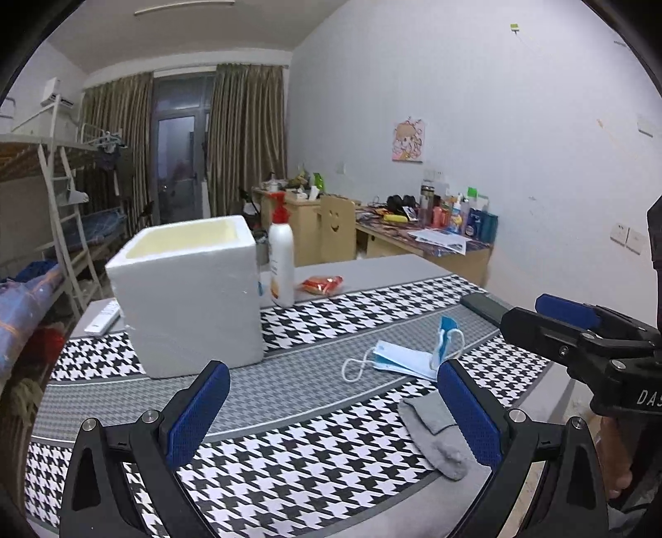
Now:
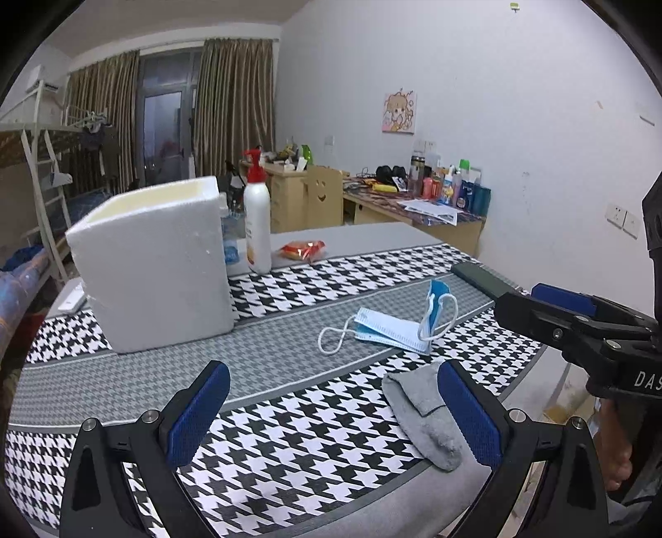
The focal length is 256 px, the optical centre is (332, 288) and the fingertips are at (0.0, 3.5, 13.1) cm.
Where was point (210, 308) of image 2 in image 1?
[242, 340]
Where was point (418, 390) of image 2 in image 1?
[430, 412]
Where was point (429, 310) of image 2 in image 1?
[439, 343]
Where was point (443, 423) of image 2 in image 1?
[451, 438]
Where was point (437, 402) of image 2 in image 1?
[446, 422]
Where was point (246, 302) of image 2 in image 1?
[273, 334]
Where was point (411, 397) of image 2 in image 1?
[424, 418]
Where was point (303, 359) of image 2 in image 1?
[328, 386]
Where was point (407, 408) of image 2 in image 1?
[420, 427]
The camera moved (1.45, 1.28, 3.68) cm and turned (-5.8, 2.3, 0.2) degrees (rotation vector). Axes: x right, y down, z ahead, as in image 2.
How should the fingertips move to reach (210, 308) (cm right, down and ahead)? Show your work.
Same point in image 1: (242, 340)
Lens distortion: too large to triangulate
Depth ~ 25.5 cm
Right of the camera ~ -13.3 cm
Down from the camera ~ 2.2 cm
From the fingertips = (right, down, depth) - fingertips = (-13.3, 2.2, 25.5) - (0.0, 3.5, 13.1) = (-13.3, -1.3, 12.4) cm
Is that point where the fingertips would close? no
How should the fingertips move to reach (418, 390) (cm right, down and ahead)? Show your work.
Same point in image 1: (430, 412)
Lens distortion: too large to triangulate
Depth ~ 21.7 cm
Right of the camera ~ 8.0 cm
Down from the camera ~ 9.6 cm
From the fingertips = (right, down, depth) - fingertips = (8.0, 9.6, 21.7) - (0.0, 3.5, 13.1) = (8.0, 6.1, 8.6) cm
Is that point where the fingertips would close? no
